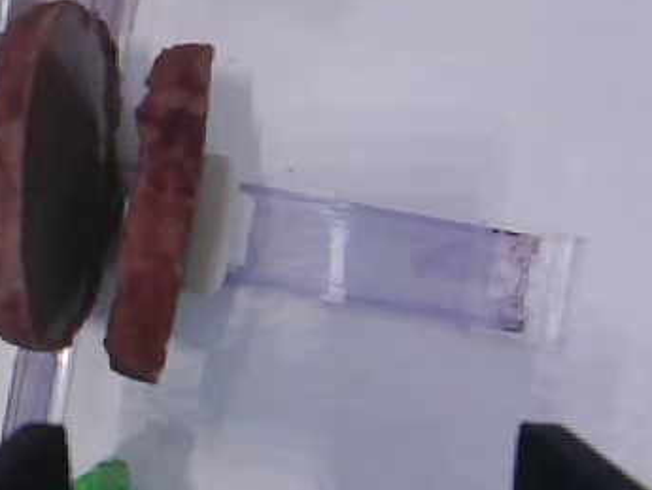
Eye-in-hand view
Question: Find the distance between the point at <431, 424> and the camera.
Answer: Approx. 31.6 centimetres.

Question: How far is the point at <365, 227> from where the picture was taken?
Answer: Approx. 31.2 centimetres.

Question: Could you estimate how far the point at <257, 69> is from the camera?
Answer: Approx. 30.5 centimetres.

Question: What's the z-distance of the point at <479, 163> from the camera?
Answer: Approx. 31.9 centimetres.

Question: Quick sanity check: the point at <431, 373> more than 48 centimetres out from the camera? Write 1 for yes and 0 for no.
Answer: 0

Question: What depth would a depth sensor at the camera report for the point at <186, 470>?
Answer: Approx. 30.1 centimetres.

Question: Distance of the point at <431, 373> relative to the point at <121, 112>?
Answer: Approx. 13.4 centimetres.

